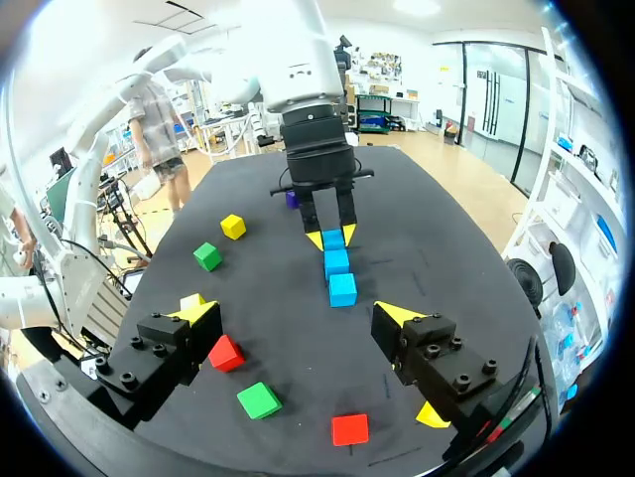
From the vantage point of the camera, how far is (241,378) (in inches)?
7.22

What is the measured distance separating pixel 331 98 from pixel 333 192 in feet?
0.890

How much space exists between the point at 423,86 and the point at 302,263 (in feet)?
17.344

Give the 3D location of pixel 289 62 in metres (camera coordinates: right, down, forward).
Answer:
(-0.014, -0.174, 0.164)

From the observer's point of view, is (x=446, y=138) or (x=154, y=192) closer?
(x=154, y=192)

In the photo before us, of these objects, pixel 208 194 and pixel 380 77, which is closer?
pixel 208 194

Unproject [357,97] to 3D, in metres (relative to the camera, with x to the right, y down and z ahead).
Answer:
(1.064, -2.603, 3.405)

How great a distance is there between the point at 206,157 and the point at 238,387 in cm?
386.0

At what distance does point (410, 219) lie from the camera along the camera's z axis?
1.211 feet

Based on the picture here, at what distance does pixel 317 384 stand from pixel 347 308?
102mm

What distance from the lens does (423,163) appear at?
241.6 cm

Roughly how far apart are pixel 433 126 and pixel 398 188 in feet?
15.873

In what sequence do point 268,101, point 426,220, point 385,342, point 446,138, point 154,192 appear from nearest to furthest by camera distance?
1. point 385,342
2. point 268,101
3. point 426,220
4. point 154,192
5. point 446,138

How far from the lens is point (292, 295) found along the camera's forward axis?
269 millimetres

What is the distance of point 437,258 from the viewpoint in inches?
11.35

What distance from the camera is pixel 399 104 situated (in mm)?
3681

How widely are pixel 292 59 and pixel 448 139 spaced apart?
15.144 feet

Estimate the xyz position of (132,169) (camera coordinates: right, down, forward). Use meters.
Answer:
(-4.226, -1.527, 3.744)

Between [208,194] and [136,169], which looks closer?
[208,194]

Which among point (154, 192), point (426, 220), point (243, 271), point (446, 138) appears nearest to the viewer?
point (243, 271)

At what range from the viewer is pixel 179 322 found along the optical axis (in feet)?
0.224

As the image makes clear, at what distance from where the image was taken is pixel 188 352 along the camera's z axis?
0.215 feet

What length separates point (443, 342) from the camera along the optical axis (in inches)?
2.27
